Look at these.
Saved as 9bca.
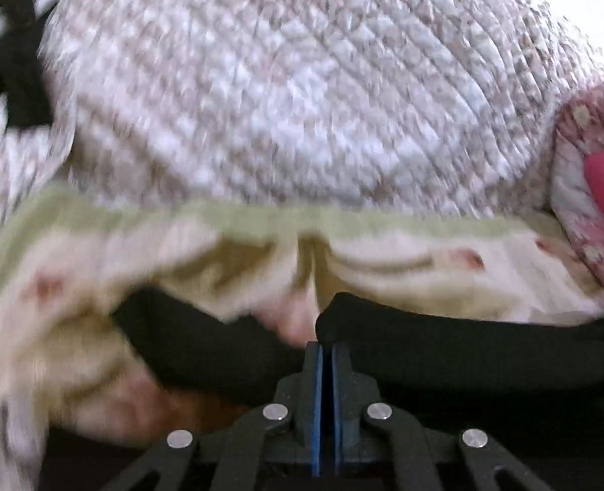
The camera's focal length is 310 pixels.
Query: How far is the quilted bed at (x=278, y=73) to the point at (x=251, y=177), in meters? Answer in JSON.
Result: {"answer_m": 0.148}
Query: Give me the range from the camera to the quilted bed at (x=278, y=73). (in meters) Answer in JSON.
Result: {"answer_m": 0.371}
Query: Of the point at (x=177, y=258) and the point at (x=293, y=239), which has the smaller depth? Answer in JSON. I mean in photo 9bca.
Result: {"answer": "point at (x=177, y=258)"}
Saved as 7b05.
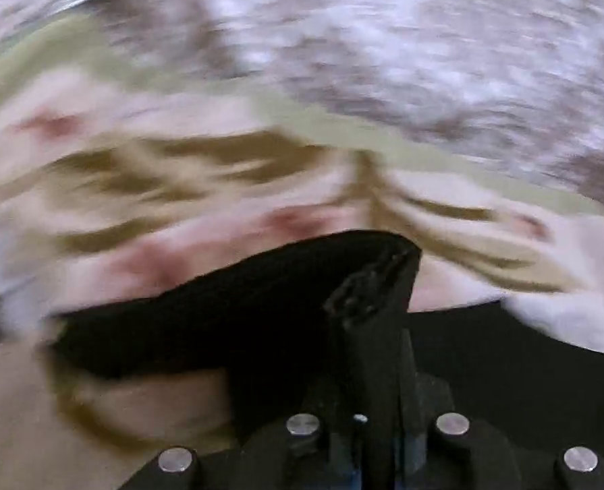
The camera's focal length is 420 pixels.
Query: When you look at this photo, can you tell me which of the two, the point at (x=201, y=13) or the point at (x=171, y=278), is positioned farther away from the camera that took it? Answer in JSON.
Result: {"answer": "point at (x=201, y=13)"}
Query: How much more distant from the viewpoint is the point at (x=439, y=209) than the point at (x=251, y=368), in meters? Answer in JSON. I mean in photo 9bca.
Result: {"answer_m": 0.342}
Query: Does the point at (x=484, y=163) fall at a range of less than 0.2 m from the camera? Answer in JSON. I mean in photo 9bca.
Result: {"answer": false}
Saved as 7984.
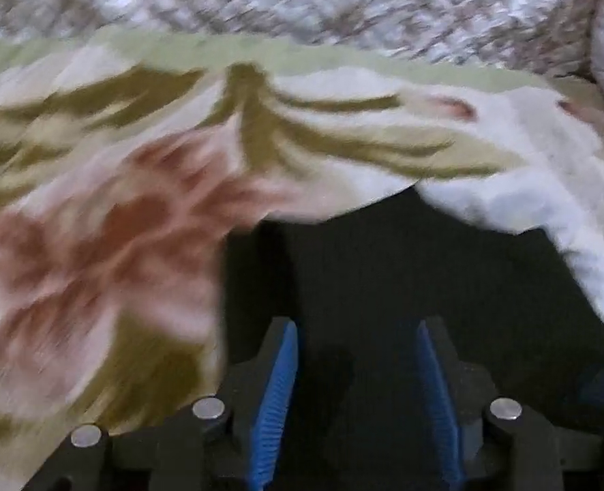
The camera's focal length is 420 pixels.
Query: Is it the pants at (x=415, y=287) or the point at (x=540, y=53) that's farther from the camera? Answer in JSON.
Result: {"answer": "point at (x=540, y=53)"}
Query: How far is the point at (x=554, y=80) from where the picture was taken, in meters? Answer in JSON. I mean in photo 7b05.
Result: {"answer_m": 0.419}
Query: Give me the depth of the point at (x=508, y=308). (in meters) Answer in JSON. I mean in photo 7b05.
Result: {"answer_m": 0.284}
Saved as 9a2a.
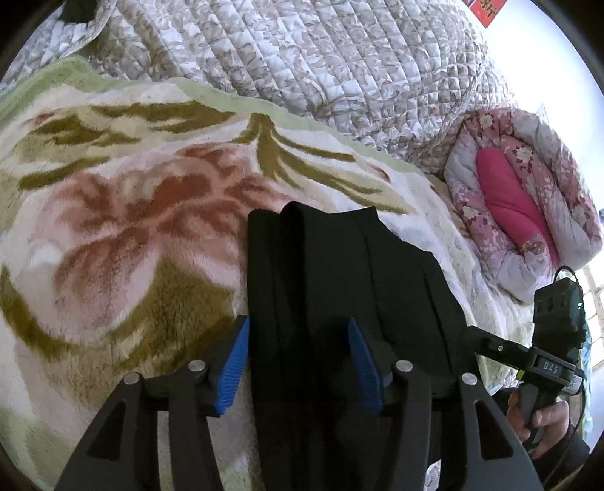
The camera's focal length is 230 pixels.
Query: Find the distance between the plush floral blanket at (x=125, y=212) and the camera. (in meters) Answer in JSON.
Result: {"answer_m": 0.133}
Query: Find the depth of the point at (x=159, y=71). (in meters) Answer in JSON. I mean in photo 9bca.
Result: {"answer_m": 0.336}
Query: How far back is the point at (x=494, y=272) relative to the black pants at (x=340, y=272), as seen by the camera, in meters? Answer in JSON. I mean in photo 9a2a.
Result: {"answer_m": 0.219}
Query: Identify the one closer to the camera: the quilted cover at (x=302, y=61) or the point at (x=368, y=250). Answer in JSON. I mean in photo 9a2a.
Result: {"answer": "point at (x=368, y=250)"}
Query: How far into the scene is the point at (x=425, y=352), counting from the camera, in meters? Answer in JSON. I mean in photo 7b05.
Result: {"answer_m": 0.253}
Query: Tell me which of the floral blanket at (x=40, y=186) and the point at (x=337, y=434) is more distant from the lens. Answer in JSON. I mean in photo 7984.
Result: {"answer": "floral blanket at (x=40, y=186)"}
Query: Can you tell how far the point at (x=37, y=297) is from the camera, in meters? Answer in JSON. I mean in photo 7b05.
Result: {"answer_m": 0.198}
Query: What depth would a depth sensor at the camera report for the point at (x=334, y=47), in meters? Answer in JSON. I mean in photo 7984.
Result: {"answer_m": 0.411}
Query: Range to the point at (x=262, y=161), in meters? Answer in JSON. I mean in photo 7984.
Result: {"answer_m": 0.296}
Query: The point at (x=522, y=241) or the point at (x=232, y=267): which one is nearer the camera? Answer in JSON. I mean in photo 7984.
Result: {"answer": "point at (x=232, y=267)"}
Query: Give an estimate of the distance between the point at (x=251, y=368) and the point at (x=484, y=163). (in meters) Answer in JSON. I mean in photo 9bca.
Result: {"answer_m": 0.502}
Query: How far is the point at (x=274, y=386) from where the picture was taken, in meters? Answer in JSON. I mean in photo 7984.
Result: {"answer_m": 0.093}
